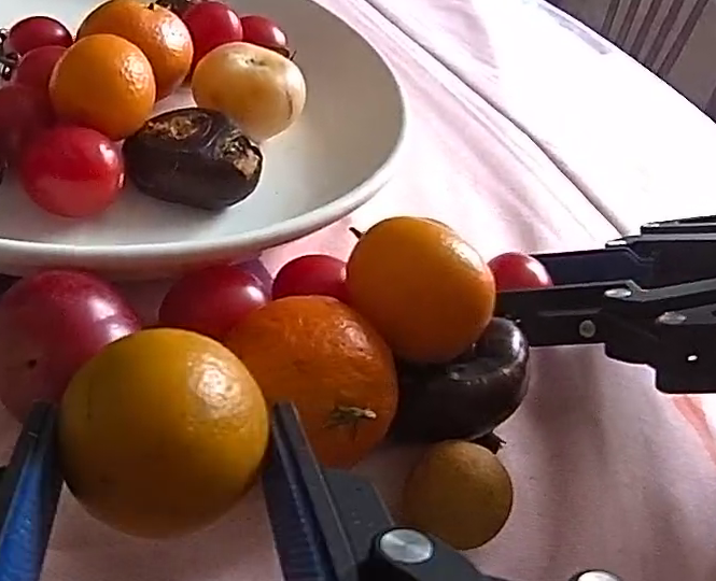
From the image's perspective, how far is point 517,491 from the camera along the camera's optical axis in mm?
187

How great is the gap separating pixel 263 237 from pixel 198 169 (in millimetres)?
46

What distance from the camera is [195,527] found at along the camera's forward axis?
0.356 ft

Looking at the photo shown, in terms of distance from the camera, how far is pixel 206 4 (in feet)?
0.858

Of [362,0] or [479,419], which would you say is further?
[362,0]

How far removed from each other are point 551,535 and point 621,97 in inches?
14.27

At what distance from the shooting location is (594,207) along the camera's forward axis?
1.052 feet

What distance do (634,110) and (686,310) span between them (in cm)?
32.3

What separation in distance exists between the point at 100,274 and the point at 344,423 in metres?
0.070

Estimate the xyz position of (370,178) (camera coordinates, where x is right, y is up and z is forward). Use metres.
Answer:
(0.005, 0.035, 0.211)

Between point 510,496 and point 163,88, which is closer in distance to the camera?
point 510,496

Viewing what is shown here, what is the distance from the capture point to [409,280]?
163 mm

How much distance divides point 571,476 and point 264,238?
12.0cm

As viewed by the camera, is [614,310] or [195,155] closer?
[614,310]

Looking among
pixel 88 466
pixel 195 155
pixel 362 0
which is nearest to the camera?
pixel 88 466

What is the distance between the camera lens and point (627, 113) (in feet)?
1.406

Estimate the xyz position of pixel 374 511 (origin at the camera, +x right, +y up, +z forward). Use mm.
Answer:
(4, -32, 94)

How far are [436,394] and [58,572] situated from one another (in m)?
0.100

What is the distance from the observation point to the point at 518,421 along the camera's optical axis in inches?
8.15

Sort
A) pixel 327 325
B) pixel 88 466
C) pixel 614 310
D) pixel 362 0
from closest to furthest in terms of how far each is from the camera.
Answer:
1. pixel 88 466
2. pixel 327 325
3. pixel 614 310
4. pixel 362 0

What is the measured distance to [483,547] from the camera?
0.170 meters

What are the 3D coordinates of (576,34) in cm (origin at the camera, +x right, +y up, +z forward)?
(19.4, 20.3, 50.7)

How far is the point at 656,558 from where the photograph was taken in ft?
0.592
